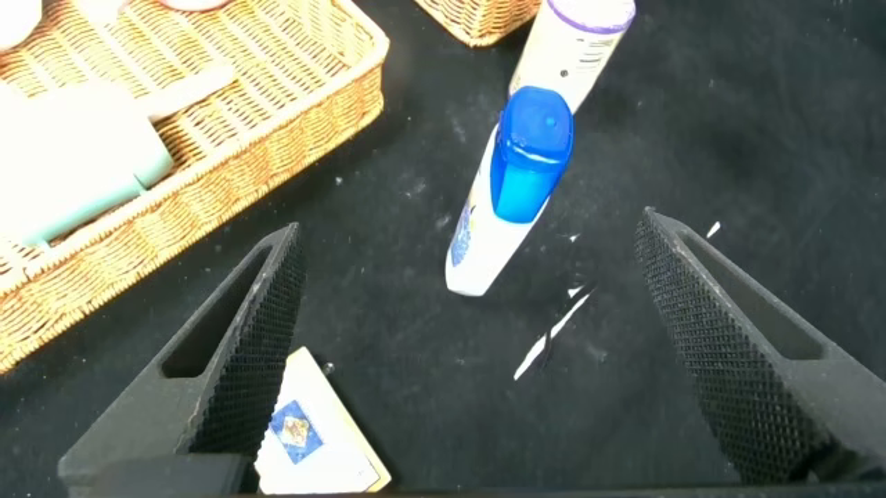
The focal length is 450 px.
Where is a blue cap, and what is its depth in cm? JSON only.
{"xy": [536, 126], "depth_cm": 19.4}
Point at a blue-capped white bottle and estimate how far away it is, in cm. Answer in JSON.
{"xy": [528, 154], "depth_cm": 18.8}
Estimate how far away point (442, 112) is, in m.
0.396
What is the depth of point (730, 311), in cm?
8.7
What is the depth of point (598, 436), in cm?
30.3
